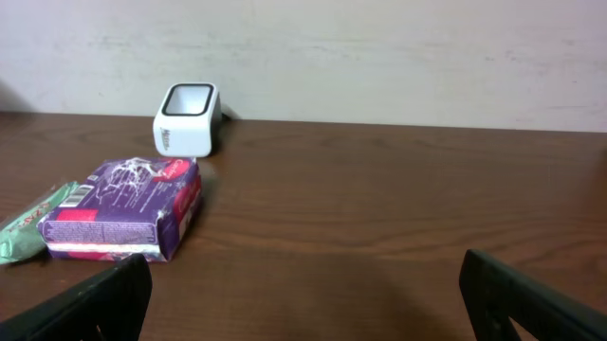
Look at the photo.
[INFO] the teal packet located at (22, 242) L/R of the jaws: Left.
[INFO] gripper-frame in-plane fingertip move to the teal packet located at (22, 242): Left by 258 millimeters, then down by 108 millimeters.
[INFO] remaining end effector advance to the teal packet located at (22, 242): 154 millimeters.
